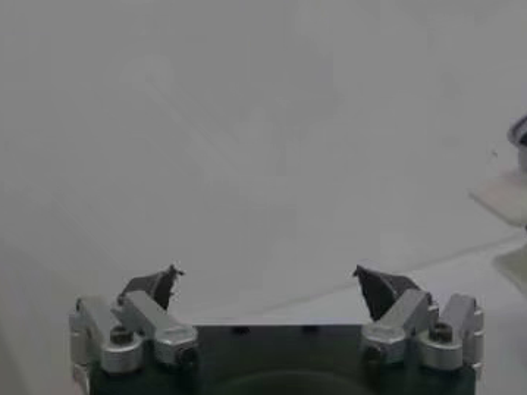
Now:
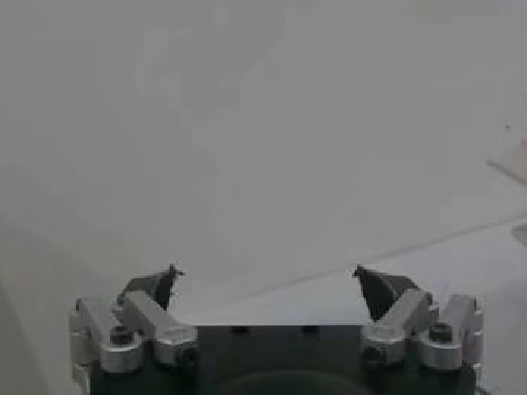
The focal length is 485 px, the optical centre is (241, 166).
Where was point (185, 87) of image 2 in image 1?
[177, 111]
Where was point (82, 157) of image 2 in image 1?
[74, 180]
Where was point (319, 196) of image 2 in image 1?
[308, 219]
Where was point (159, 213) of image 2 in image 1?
[149, 235]
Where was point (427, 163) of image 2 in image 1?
[414, 187]
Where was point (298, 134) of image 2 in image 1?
[288, 158]
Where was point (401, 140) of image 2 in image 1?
[388, 164]
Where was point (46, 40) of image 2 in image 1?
[39, 64]
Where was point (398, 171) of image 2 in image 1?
[386, 195]
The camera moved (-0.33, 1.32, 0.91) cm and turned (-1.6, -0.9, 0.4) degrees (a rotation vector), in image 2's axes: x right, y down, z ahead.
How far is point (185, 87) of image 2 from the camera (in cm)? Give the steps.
Same point in image 1: (177, 111)
Lens distortion: small
Without the rotation = (177, 111) rotated by (1.6, 0.9, -0.4) degrees = (184, 98)
Parallax in y = 98 - 87 = 11 px
Pixels from centre = 98 - 166 = -68 px
Depth = (focal length * move down - pixels from centre * move ahead) / parallax = (485 * 1.32 - (-68) * 0.91) / 11 = (640.2 - (-61.88)) / 11 = 702.08 / 11 = 63.8 cm
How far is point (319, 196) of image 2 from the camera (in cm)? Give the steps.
Same point in image 1: (308, 219)
Lens distortion: small
Without the rotation = (308, 219) rotated by (1.6, 0.9, -0.4) degrees = (316, 205)
Parallax in y = 205 - 196 = 9 px, too small to triangulate
Depth by eye ≈ 66.7 cm
